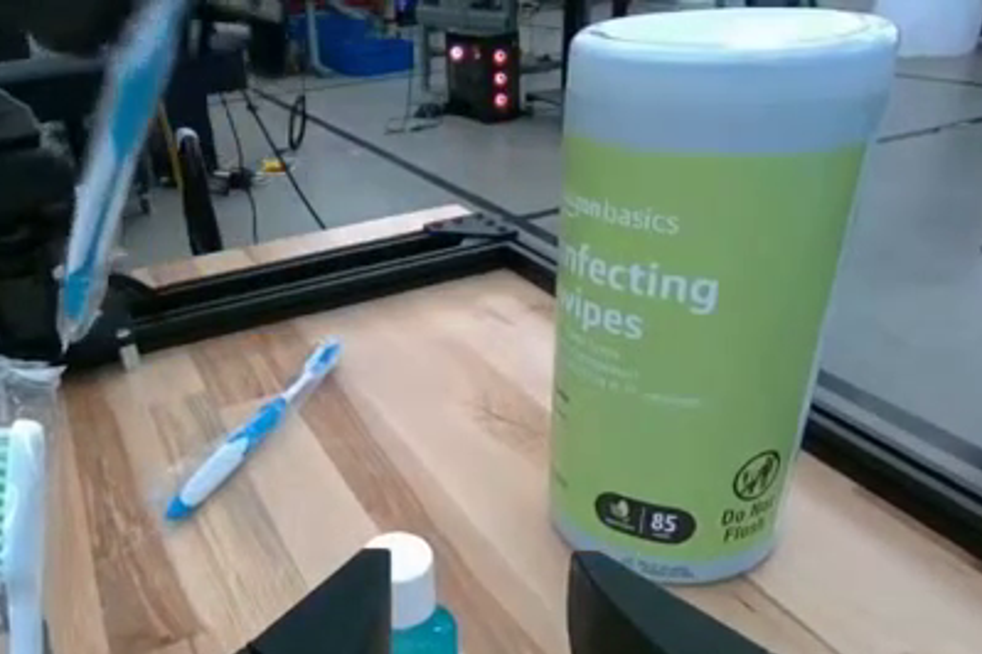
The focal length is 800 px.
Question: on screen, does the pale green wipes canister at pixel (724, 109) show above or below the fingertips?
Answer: above

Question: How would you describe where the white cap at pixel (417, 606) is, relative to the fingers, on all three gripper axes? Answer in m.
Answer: left 0.006 m, down 0.074 m and forward 0.113 m

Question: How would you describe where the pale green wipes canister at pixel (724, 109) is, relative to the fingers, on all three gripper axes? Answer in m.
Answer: right 0.087 m, up 0.067 m and forward 0.166 m

